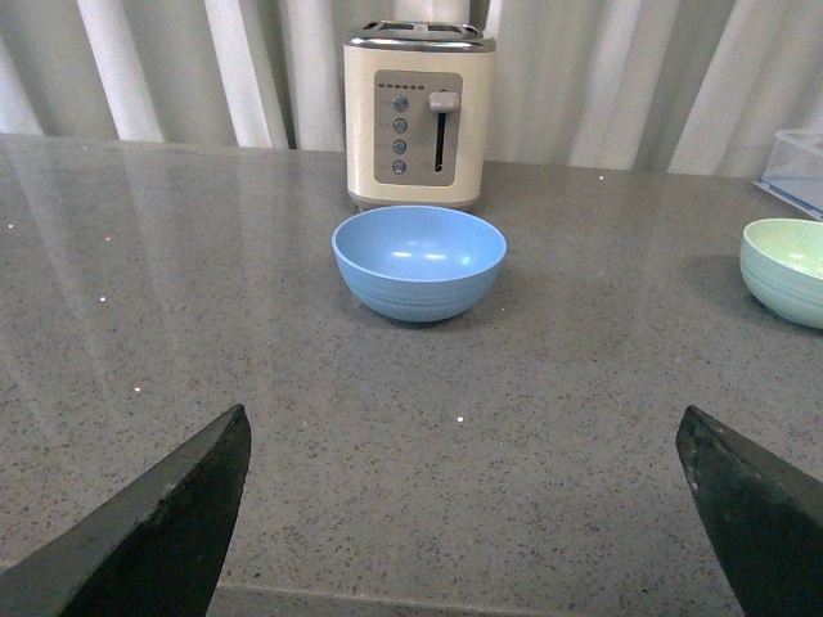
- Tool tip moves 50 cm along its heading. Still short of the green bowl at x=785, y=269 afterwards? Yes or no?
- no
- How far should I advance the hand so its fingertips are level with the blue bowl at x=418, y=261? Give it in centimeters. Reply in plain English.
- The fingertips would come level with the blue bowl at x=418, y=261 after a forward move of 35.4 cm.
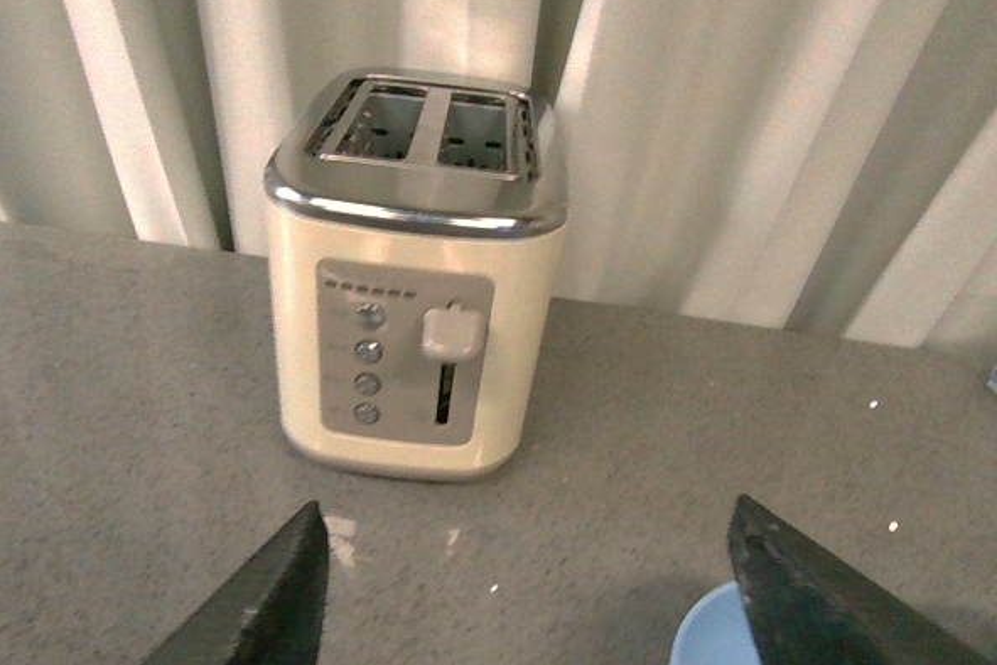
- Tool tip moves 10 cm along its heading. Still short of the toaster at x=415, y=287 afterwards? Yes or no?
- yes
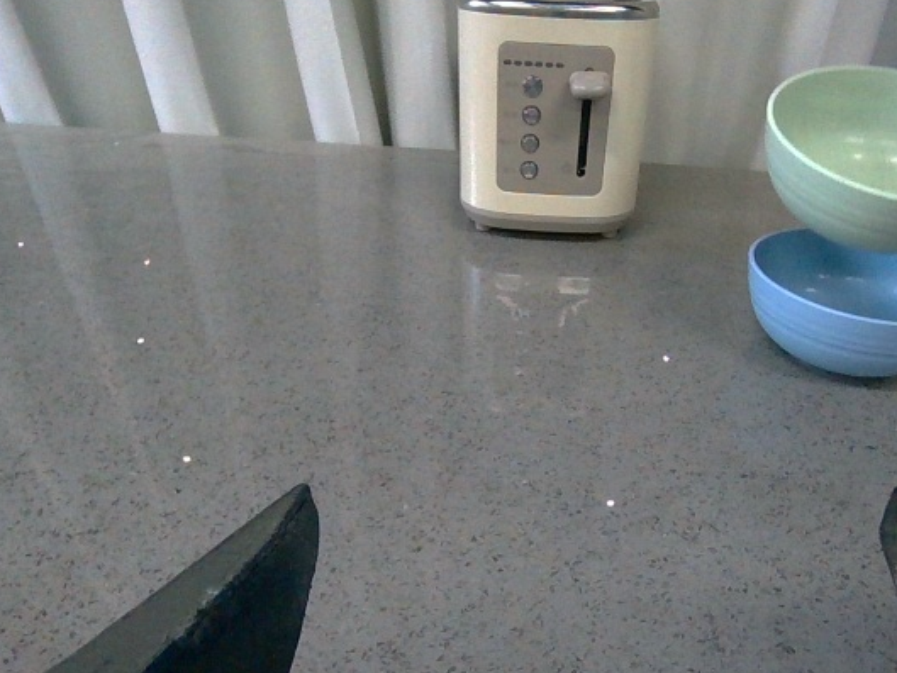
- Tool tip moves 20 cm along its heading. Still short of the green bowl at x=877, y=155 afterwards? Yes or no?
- yes
